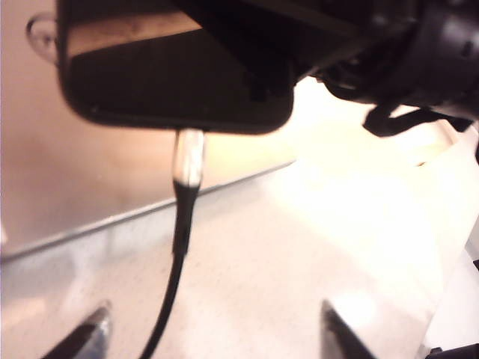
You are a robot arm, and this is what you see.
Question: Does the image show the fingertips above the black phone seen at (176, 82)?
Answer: No.

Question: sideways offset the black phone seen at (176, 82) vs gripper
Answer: Left 1.3 centimetres.

